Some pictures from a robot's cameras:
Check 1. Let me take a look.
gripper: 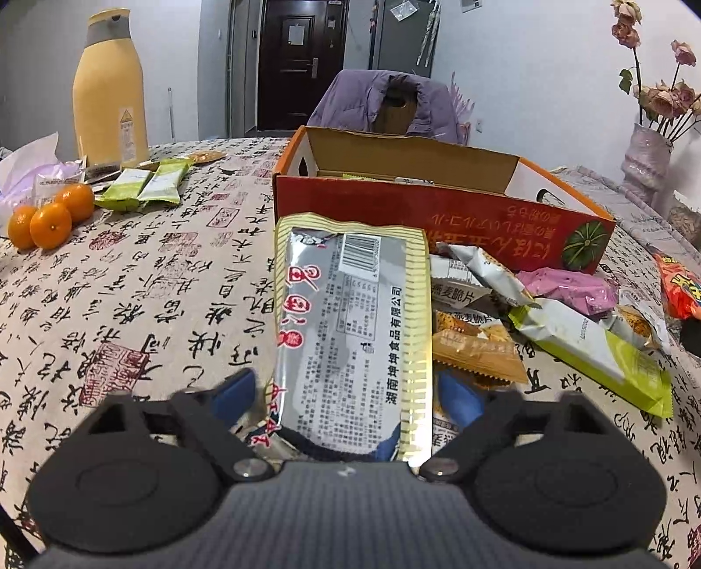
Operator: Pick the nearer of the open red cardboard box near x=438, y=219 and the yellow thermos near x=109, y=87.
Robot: open red cardboard box
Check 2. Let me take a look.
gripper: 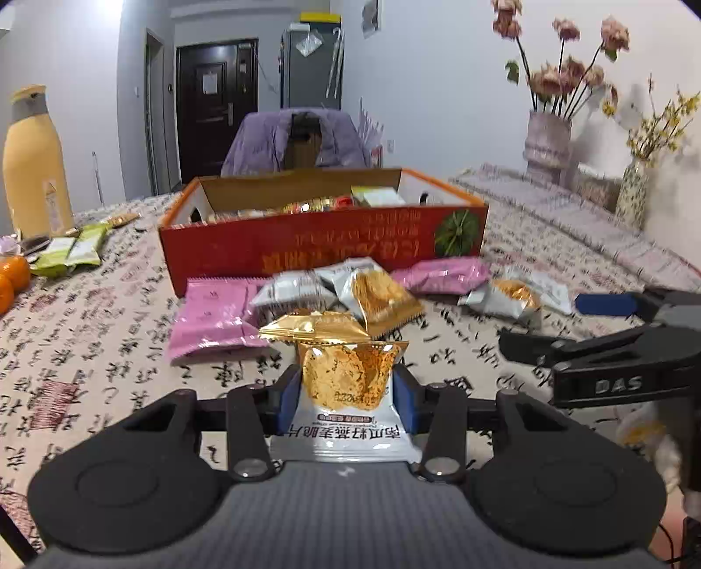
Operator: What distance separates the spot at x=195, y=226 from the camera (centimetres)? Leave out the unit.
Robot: 24.7
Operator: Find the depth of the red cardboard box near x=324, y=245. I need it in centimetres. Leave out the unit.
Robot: 29.1
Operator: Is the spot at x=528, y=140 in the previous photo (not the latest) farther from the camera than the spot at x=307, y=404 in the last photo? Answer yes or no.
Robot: Yes
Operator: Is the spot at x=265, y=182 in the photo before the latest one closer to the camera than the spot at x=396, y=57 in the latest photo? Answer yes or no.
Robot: Yes
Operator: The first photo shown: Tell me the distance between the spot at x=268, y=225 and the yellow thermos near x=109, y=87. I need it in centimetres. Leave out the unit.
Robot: 40.1
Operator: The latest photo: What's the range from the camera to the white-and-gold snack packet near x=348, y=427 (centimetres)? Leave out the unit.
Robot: 12.4
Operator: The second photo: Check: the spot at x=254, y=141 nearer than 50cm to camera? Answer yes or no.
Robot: No
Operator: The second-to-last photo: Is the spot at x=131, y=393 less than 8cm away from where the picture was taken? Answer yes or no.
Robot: No
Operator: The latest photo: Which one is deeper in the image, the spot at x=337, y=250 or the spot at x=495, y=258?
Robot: spot at x=495, y=258
